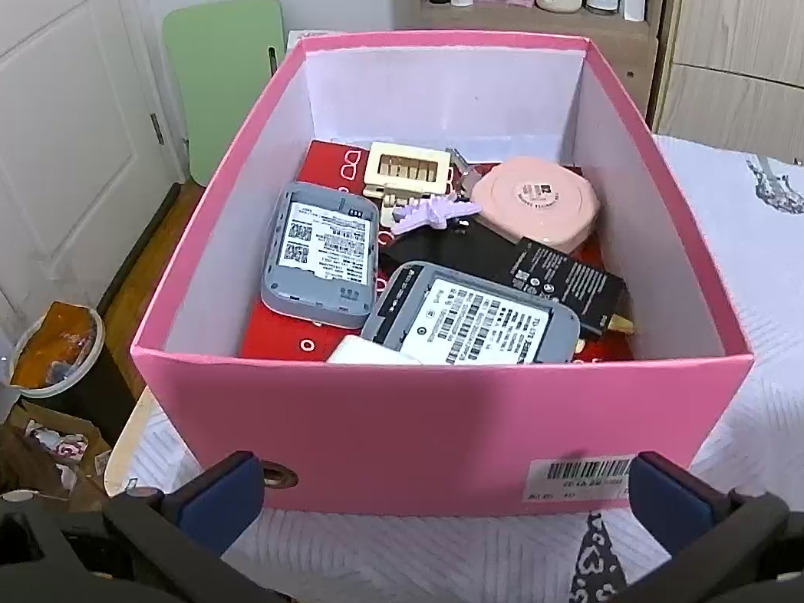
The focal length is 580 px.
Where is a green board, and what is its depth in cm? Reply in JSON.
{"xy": [225, 48], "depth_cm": 136.6}
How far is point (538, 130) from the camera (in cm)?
42.0
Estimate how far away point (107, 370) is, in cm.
101.1
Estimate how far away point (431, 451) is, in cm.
20.4
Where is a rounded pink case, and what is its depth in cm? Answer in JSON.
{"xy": [528, 197], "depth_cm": 35.0}
